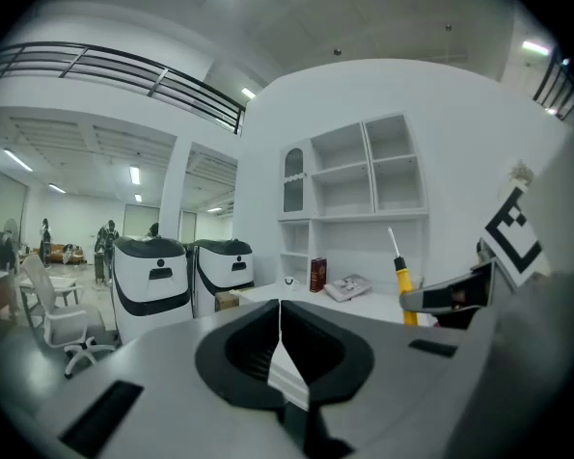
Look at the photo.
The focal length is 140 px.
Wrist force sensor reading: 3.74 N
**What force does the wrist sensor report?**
3.74 N

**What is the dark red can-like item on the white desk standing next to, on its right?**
It is standing next to a flat, pale package with a printed pattern.

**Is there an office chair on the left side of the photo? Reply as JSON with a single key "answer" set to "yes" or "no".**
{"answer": "yes"}

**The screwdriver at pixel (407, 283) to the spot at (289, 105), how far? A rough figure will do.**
88 inches

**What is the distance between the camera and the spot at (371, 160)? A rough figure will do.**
31 inches

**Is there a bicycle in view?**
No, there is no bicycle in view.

